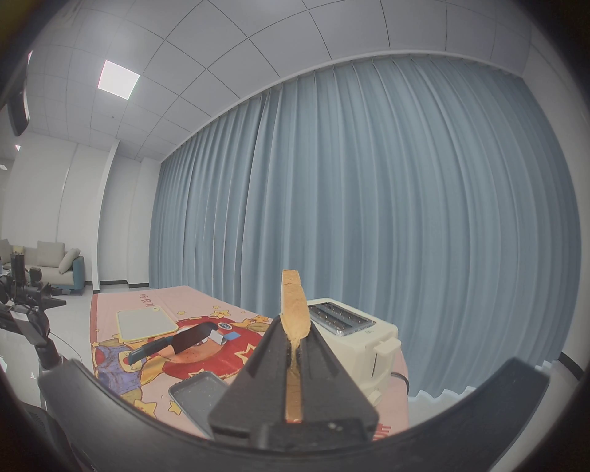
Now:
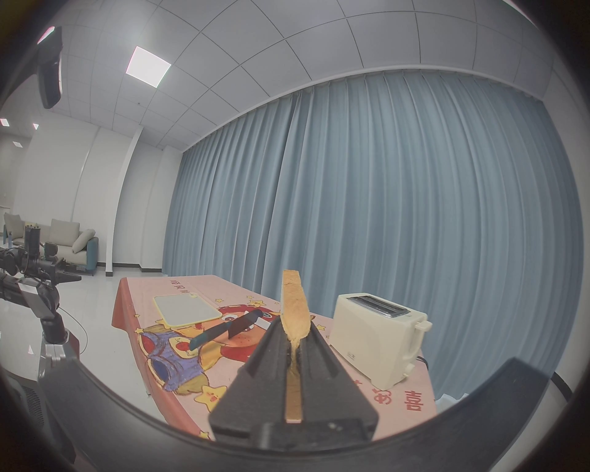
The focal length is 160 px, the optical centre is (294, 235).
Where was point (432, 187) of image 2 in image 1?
[410, 172]
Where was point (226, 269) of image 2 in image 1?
[207, 278]
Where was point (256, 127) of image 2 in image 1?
[227, 130]
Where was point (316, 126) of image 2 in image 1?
[285, 123]
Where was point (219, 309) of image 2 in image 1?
[178, 322]
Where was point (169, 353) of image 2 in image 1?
[115, 366]
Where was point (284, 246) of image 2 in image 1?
[259, 250]
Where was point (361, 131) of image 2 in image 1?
[331, 122]
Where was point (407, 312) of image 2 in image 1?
[371, 324]
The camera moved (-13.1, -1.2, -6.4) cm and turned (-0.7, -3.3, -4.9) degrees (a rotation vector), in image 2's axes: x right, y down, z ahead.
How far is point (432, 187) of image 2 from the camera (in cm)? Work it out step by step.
In image 1: (410, 172)
Lens distortion: too large to triangulate
Estimated depth ~ 84.3 cm
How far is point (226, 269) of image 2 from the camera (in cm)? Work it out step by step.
In image 1: (207, 278)
Lens distortion: too large to triangulate
Estimated depth ~ 171.8 cm
